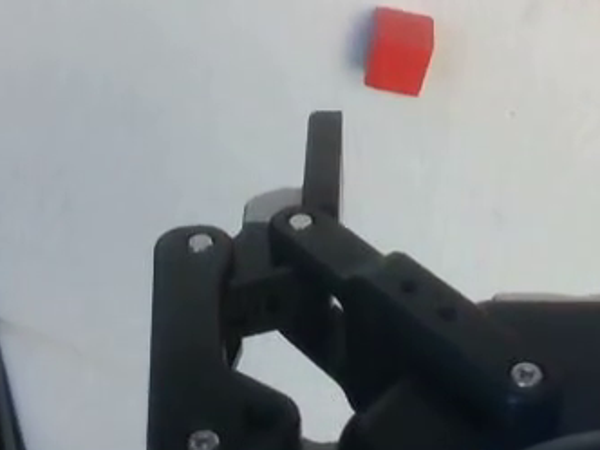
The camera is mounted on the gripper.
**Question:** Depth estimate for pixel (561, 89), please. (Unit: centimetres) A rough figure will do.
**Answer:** 57 centimetres

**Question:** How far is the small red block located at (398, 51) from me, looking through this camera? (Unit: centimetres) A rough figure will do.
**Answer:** 53 centimetres

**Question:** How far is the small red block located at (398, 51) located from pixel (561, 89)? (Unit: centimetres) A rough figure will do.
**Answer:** 10 centimetres

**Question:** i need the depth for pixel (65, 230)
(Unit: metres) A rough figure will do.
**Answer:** 0.65 metres

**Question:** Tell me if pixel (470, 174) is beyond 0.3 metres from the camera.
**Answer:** Yes

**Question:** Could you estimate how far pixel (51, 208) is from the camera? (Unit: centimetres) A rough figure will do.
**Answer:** 64 centimetres

